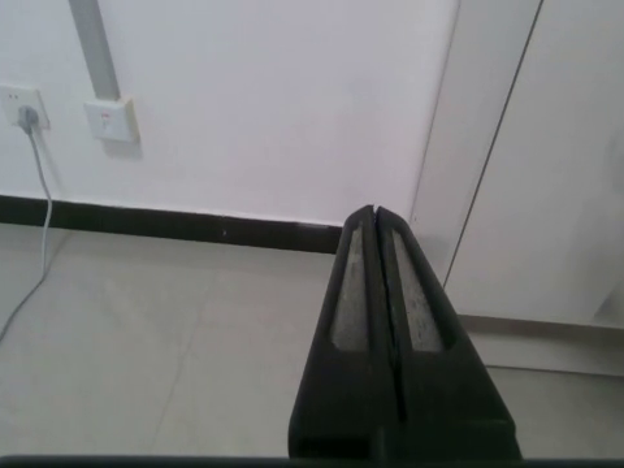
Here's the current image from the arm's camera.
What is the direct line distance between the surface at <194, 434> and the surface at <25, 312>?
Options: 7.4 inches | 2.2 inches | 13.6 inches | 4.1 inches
13.6 inches
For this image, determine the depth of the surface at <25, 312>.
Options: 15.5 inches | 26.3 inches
26.3 inches
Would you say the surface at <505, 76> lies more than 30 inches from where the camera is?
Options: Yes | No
No
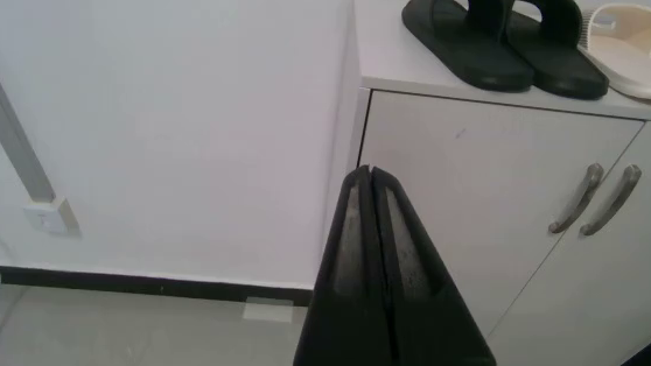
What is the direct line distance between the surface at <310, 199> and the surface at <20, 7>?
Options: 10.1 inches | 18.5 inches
18.5 inches
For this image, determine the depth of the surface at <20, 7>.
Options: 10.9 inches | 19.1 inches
19.1 inches
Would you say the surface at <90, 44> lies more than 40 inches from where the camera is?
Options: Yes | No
No
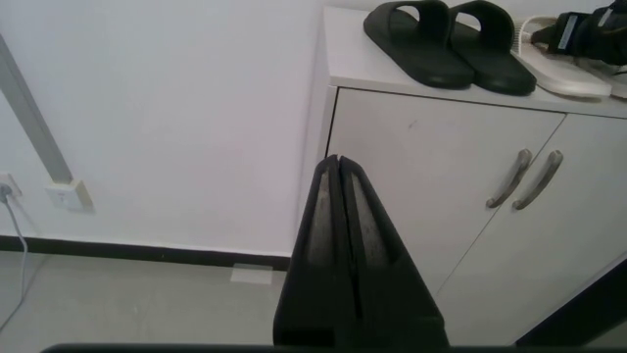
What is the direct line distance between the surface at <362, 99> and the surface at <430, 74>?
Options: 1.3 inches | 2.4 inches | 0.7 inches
2.4 inches
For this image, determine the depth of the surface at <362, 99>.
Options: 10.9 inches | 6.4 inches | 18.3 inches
10.9 inches
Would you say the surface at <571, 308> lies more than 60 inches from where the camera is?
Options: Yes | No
No
